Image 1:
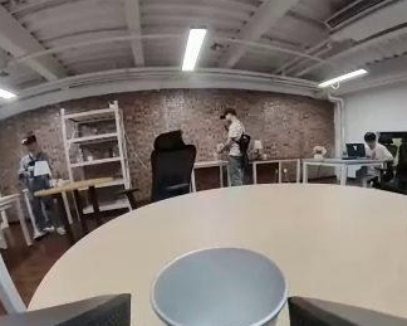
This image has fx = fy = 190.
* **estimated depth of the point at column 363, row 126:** 14.2 feet
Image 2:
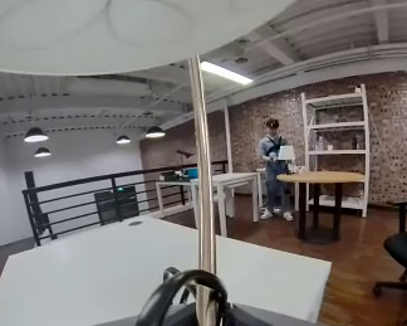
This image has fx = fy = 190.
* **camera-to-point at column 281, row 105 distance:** 12.9 feet
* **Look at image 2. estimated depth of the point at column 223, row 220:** 7.6 feet
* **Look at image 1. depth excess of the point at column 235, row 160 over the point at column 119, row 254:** 9.3 feet
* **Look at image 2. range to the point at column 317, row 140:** 10.9 feet
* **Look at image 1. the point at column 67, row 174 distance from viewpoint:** 11.7 feet
